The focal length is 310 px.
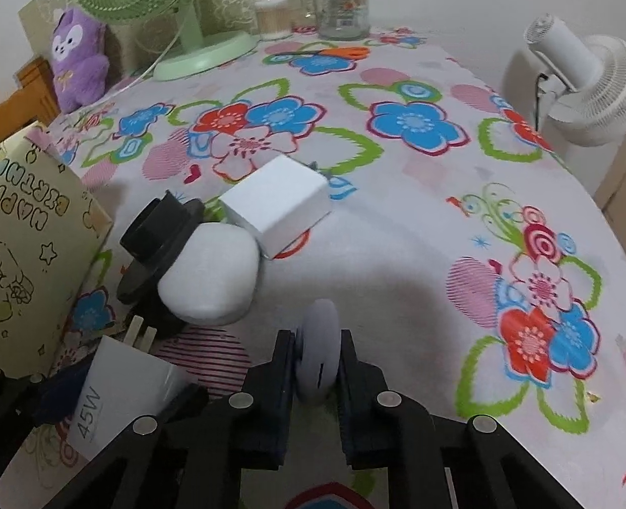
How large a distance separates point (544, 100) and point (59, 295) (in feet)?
2.492

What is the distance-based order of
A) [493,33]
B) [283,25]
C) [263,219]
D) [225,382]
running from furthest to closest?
[493,33]
[283,25]
[263,219]
[225,382]

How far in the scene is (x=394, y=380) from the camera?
0.383 feet

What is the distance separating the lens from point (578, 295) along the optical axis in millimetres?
123

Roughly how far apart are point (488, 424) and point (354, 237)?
11.5 centimetres

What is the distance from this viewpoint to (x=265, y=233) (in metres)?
0.143

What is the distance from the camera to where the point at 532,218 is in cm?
15.7

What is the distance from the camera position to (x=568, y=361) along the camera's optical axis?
105 millimetres

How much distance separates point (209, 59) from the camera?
0.359 m

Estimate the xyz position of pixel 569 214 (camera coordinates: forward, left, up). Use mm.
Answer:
(157, -175, 29)

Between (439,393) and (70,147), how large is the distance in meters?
0.467

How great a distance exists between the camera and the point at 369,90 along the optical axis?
0.861 ft

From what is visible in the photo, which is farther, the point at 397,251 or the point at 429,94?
the point at 429,94

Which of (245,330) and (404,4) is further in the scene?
(404,4)

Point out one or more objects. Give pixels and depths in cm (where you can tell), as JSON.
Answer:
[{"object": "floral tablecloth", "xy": [416, 244], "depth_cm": 15.5}, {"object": "white fan", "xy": [592, 83]}, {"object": "pale lavender disc", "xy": [319, 350], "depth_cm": 9.0}]

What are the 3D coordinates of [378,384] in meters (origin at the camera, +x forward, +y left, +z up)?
(0.086, -0.020, -0.039)

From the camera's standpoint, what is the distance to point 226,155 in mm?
217

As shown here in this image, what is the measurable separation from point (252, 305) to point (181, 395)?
5.6 centimetres
